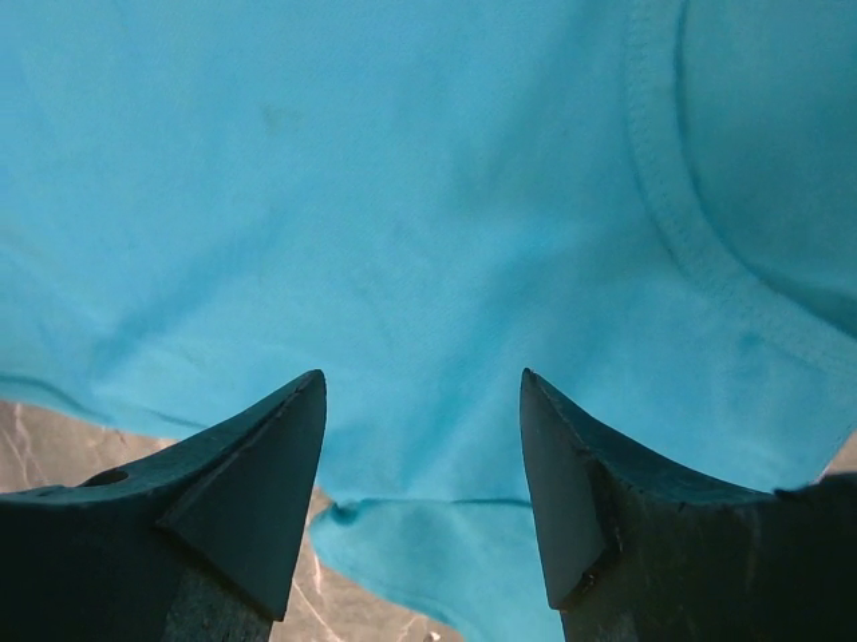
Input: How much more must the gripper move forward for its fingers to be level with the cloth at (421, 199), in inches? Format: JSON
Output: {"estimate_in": 3.0}
